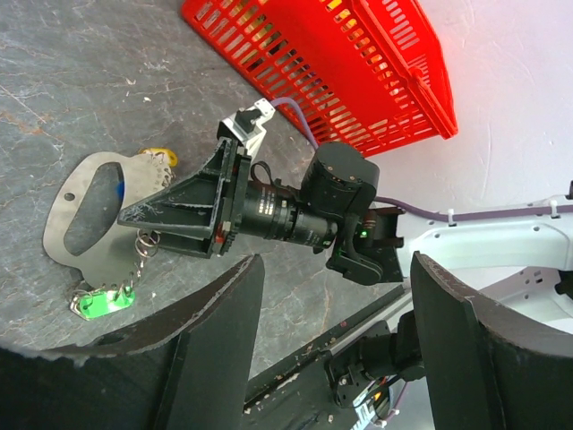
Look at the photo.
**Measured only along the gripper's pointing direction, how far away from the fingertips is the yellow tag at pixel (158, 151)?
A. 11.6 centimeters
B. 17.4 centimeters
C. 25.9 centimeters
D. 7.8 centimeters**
C.

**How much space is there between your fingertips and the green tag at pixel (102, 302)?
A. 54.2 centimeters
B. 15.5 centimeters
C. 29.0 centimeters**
C.

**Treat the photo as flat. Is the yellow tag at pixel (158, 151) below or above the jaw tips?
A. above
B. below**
A.

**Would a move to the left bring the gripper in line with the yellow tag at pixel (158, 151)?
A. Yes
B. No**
A.

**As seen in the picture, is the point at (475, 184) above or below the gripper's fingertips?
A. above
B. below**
A.

